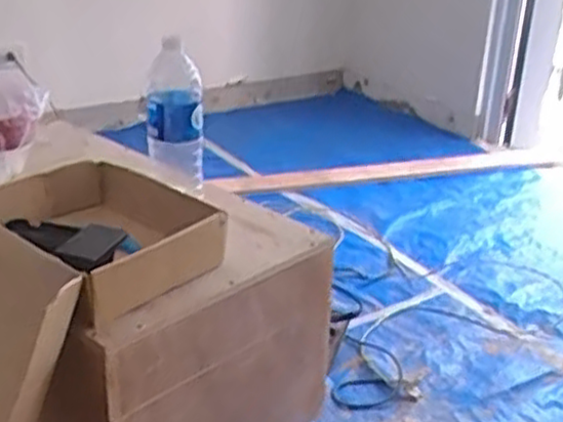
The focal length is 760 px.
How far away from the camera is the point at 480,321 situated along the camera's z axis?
5.211 feet

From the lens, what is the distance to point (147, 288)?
0.959 metres

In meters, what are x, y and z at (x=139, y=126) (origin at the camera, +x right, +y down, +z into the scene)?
(-0.475, -0.284, 2.566)

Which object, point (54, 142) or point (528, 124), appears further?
point (528, 124)

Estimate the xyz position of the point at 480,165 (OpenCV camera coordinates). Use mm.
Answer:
(618, -142, 2372)

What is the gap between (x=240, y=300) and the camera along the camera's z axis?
999 mm

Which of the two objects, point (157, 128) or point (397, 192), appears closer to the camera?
point (157, 128)

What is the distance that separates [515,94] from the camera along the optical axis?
270.0 centimetres

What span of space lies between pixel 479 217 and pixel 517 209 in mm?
144

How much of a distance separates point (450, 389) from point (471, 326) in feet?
0.702

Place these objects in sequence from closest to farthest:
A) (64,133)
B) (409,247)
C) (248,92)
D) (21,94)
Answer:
(21,94) → (64,133) → (409,247) → (248,92)

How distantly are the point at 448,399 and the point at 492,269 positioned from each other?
1.478 ft

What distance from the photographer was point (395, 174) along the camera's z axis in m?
2.251

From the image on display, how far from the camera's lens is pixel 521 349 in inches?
57.98

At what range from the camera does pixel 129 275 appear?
971 mm

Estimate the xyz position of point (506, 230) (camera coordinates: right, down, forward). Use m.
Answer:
(0.562, 0.050, 1.910)

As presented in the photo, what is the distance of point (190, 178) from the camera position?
111.7 centimetres

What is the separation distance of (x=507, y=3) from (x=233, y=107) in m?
1.051

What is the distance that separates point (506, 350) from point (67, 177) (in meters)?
0.892

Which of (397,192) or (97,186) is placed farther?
(397,192)

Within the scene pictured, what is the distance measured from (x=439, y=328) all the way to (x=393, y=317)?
0.097m

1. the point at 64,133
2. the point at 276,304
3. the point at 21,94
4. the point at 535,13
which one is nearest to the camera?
the point at 276,304

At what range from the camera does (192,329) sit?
919 mm
